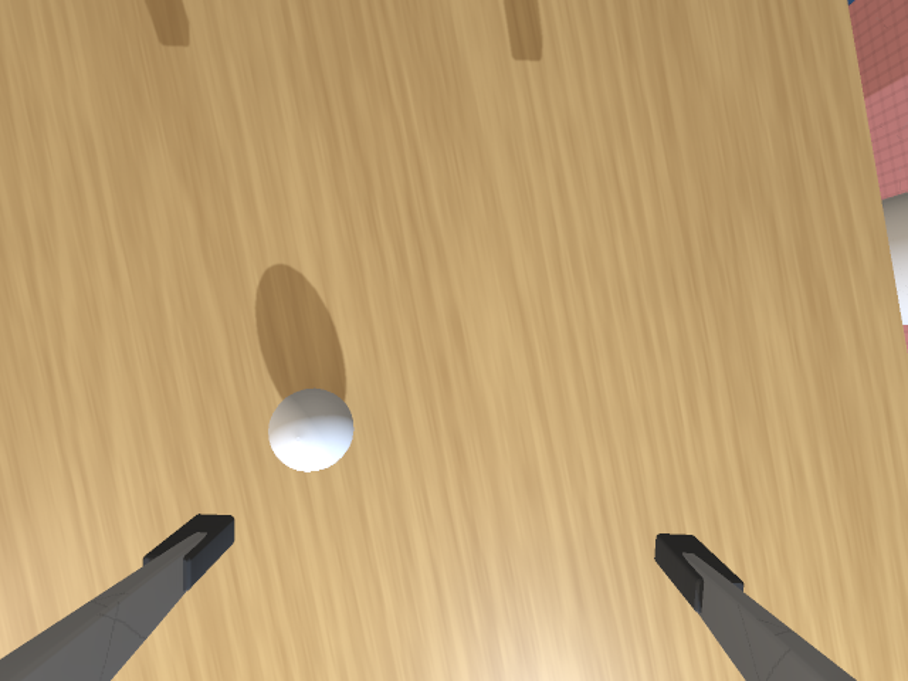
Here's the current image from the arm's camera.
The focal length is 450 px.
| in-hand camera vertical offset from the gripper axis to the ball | 0.015 m up. |
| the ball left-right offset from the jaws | 0.049 m left. |
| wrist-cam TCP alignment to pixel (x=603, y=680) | 0.067 m right, 0.102 m down. |
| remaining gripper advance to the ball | 0.047 m. |
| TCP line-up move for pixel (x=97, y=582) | 0.151 m left, 0.059 m down. |
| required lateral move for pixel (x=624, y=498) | Right. |
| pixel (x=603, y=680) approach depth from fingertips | 0.074 m. |
